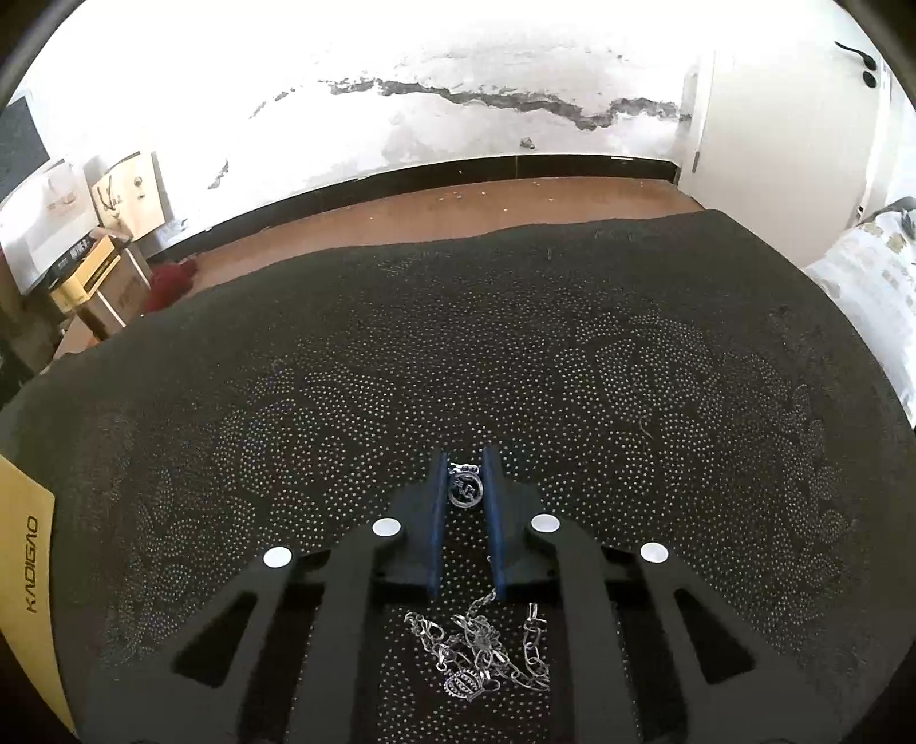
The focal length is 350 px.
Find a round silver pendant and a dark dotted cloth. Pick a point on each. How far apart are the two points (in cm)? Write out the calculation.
Round silver pendant: pixel (466, 491), depth ≈ 11.9 cm
Dark dotted cloth: pixel (572, 355), depth ≈ 15.5 cm
Gap across the image ≈ 7.0 cm
Depth gap = 15.5 − 11.9 = 3.6 cm
Total distance = √(gap across the image² + depth gap²) = √(7.0² + 3.6²) = 7.9 cm
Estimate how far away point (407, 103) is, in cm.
95.7
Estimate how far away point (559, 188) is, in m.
1.196
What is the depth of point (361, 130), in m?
1.004
